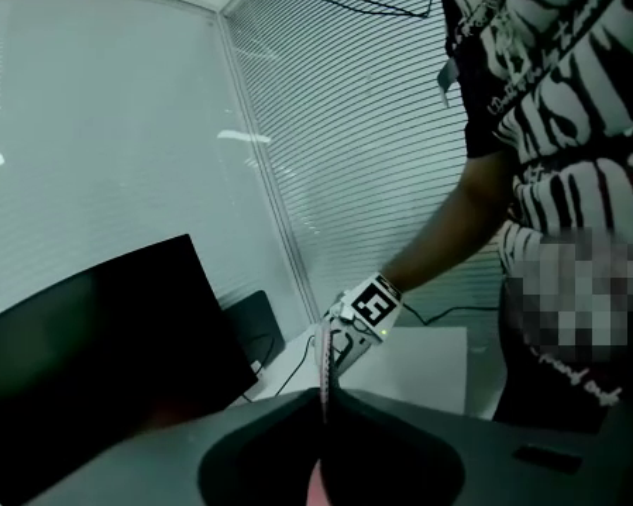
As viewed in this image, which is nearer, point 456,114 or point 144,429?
point 144,429

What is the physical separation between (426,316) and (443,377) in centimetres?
27.8

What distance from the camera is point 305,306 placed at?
90.7cm

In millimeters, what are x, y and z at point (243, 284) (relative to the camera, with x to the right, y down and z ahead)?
(-249, 102, 693)

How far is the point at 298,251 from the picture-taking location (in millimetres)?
886

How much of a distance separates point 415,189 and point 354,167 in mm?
207

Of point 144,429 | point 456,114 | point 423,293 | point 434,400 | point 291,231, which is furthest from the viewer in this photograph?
point 291,231

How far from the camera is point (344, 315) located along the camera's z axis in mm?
317

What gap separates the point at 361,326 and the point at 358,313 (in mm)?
23

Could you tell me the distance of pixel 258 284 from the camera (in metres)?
0.743

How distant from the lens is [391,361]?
51.3 centimetres

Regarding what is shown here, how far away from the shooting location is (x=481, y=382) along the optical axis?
562 millimetres

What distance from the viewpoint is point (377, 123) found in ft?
1.994

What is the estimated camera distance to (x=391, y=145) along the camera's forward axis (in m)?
0.605

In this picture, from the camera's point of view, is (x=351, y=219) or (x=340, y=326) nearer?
(x=340, y=326)

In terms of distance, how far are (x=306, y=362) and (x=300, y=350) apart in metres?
0.086

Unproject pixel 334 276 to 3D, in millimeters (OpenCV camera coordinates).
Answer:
(72, 93, 824)

